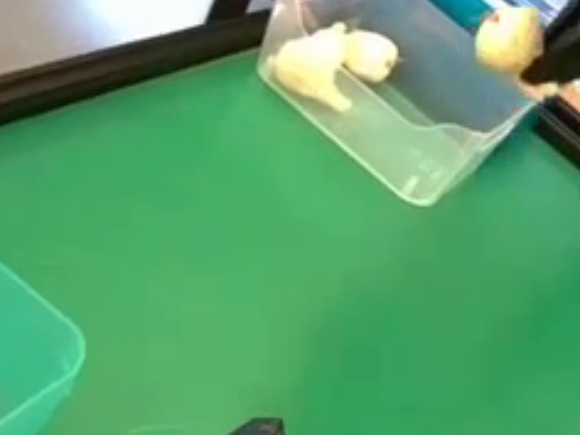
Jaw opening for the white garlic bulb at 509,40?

about 1.6 inches

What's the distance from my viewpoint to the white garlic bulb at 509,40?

about 19.5 inches

